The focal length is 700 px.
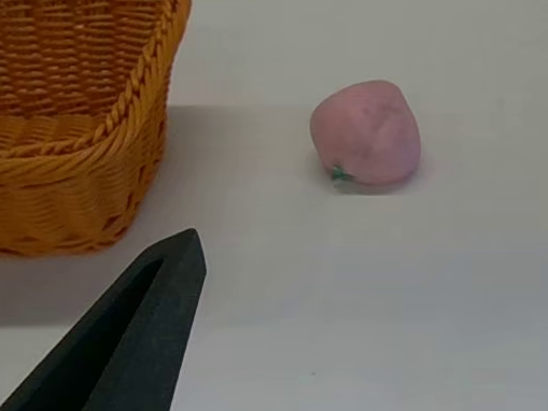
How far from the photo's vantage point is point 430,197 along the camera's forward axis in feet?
1.261

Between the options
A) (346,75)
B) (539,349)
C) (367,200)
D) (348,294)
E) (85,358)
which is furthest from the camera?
(346,75)

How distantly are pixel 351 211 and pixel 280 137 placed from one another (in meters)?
0.087

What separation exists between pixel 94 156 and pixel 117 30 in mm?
152

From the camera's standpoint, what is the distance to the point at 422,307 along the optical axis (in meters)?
0.323

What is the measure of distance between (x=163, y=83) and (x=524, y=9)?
317 mm

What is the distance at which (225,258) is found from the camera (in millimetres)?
368

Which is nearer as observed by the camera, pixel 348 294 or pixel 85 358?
pixel 85 358

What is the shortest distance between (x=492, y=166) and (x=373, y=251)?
10.0 cm

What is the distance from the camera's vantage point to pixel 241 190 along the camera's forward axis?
41.2cm

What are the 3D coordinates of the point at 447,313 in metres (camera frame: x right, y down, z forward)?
(0.081, 0.051, 0.317)

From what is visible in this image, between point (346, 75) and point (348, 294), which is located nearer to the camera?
point (348, 294)

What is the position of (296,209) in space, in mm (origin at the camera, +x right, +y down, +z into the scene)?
(14, 3, 391)

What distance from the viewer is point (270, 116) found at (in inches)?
18.47

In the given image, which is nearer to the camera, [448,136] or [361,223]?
[361,223]

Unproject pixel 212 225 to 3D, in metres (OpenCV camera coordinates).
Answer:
(-0.031, 0.012, 0.391)

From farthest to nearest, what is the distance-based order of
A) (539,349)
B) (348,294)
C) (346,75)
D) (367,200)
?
(346,75), (367,200), (348,294), (539,349)

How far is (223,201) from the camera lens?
1.329ft

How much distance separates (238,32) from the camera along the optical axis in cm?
56.8

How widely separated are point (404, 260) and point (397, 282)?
0.015m

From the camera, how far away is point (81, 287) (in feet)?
1.201

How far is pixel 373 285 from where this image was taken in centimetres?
33.8

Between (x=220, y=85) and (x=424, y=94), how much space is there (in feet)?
0.465
